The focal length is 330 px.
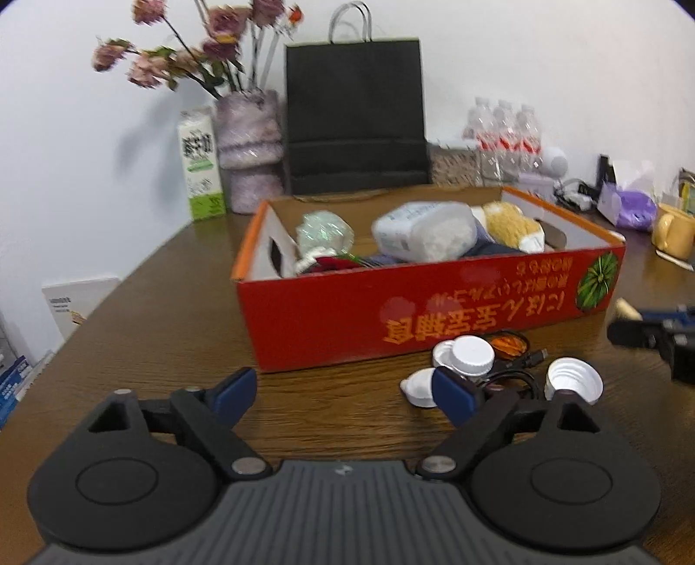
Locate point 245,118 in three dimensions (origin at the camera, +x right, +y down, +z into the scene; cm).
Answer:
(-18.2, -31.6, 51.5)

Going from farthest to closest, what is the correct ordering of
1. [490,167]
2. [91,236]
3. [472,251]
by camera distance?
1. [91,236]
2. [490,167]
3. [472,251]

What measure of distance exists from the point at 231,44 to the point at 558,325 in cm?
58.6

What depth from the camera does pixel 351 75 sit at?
0.500 m

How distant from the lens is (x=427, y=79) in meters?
0.587

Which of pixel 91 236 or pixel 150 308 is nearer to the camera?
pixel 150 308

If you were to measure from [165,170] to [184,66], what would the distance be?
0.282 meters

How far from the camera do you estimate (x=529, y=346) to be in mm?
208

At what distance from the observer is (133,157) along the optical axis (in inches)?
25.19

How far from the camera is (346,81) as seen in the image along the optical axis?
19.89 inches

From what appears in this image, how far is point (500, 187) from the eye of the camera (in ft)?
1.351

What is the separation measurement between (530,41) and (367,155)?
1.804 ft

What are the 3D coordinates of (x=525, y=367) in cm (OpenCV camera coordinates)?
(12.7, 5.4, 19.9)

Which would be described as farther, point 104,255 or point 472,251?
point 104,255

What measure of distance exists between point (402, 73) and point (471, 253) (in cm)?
41.4

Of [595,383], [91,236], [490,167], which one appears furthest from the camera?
[91,236]

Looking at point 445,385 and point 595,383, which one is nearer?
point 445,385

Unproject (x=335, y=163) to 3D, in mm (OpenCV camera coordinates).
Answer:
(-17, -238, 574)

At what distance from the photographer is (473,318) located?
0.217 metres

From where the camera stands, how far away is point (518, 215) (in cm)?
33.2

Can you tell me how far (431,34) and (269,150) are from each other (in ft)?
1.480

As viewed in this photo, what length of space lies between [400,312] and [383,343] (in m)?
0.026

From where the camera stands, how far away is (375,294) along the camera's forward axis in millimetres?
193
